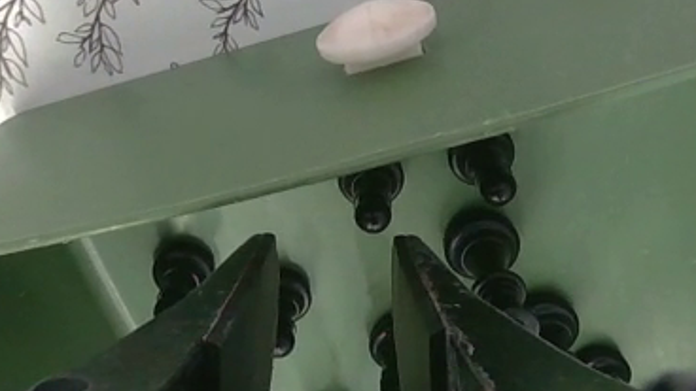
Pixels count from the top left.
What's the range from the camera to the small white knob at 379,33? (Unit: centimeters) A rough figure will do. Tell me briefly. The small white knob at 379,33 is at a depth of 12 centimeters.
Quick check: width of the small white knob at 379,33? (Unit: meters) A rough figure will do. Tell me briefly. The small white knob at 379,33 has a width of 0.01 meters.
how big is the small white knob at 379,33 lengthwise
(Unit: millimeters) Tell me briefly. The estimate for the length of the small white knob at 379,33 is 21 millimeters.
